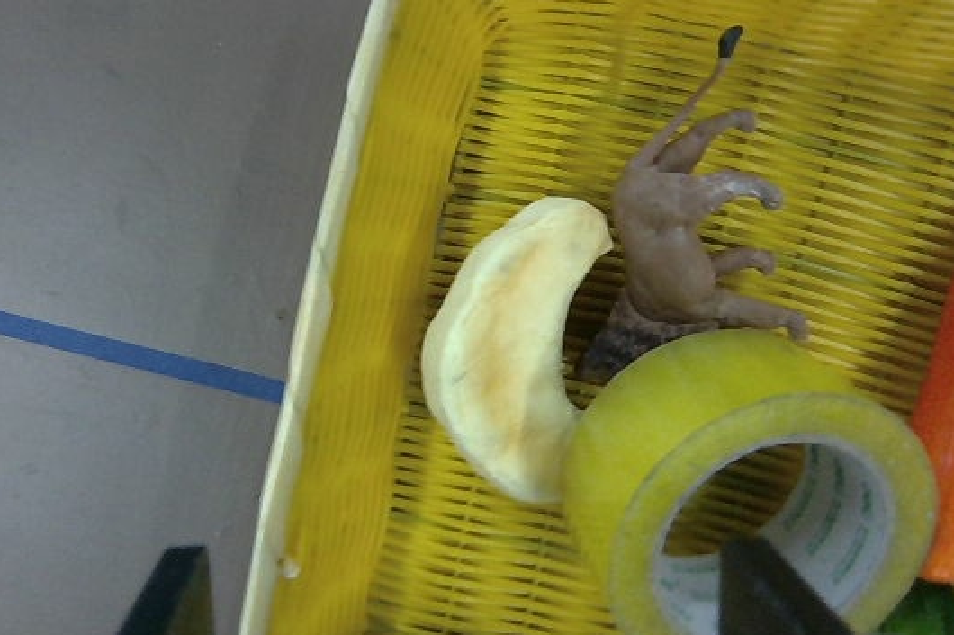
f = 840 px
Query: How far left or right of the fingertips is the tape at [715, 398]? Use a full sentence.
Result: The left/right displacement of the tape at [715, 398] relative to the tool tip is 3.3in to the right.
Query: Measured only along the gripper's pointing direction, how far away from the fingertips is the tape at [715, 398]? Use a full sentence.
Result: The approach depth from the fingertips to the tape at [715, 398] is about 3.7in.
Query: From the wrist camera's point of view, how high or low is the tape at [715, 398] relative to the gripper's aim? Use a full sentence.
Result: In the gripper frame, the vertical correction needed to align with the tape at [715, 398] is 0.3in up.
